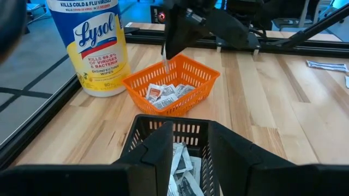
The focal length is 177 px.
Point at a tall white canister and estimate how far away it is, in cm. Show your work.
Position in the image: (93, 43)
Edges: (67, 50), (124, 39)
Apparent size = √((124 − 67)² + (50 − 39)²) = 58 px
Physical size ≈ 10.2 cm
Distance from the camera = focal length × physical size / apparent size = 177 × 10.2 / 58 = 31.1 cm
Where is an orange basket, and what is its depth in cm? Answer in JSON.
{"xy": [203, 73], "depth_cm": 36.6}
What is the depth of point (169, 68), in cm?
39.2
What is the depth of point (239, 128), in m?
0.312
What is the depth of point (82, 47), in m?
0.298
